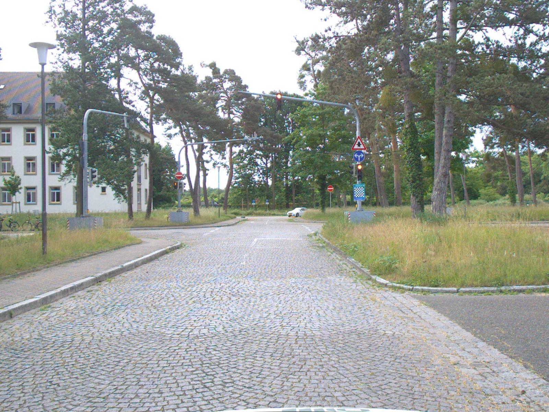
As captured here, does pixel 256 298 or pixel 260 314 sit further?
pixel 256 298

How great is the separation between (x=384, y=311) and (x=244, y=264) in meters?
6.88

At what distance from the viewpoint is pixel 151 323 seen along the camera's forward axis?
24.3ft

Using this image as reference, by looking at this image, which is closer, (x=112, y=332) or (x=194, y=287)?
(x=112, y=332)

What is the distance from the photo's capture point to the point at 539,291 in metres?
9.66

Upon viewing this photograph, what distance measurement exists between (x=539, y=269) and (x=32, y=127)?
2734 inches

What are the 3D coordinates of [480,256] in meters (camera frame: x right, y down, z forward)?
(4.33, 1.02, 11.52)

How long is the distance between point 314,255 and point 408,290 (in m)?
7.13

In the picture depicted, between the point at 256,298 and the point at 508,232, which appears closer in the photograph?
the point at 256,298

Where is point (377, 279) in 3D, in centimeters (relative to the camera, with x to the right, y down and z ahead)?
(218, 148, 1167)

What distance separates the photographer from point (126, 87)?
45318mm

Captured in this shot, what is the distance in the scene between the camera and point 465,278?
10266 mm

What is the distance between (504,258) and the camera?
1080 cm

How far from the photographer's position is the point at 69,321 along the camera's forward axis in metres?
7.95

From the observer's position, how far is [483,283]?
33.0 ft

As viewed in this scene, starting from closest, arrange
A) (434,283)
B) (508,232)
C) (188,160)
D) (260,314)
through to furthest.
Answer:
(260,314) < (434,283) < (508,232) < (188,160)

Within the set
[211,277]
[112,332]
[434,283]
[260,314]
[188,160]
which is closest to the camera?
[112,332]

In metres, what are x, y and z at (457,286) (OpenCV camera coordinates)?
(3.37, 1.41, 10.07)

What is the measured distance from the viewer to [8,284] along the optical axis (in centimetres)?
1126

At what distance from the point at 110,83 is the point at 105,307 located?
4375 cm

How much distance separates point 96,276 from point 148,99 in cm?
4209

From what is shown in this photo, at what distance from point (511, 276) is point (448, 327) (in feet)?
11.9

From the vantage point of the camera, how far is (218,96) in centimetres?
7075
